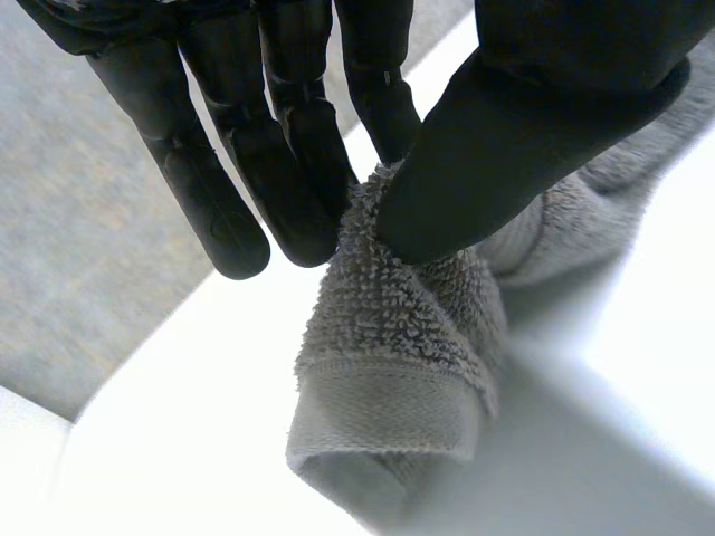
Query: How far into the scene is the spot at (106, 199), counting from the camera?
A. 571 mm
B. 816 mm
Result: A
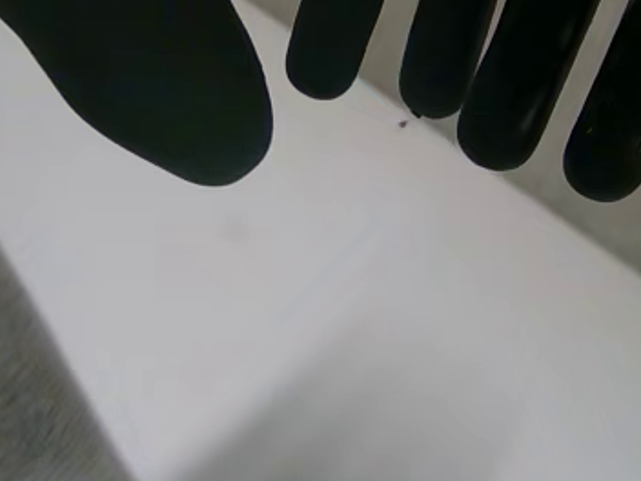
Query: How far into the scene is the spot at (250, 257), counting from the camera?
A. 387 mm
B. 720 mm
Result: A
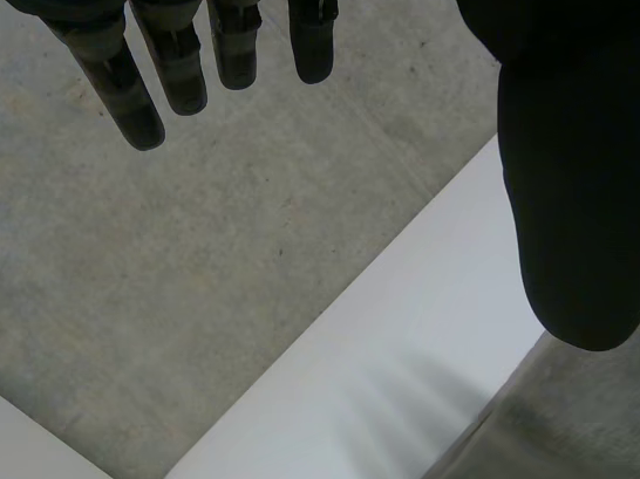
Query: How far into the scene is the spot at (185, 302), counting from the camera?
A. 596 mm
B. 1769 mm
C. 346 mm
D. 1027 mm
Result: A
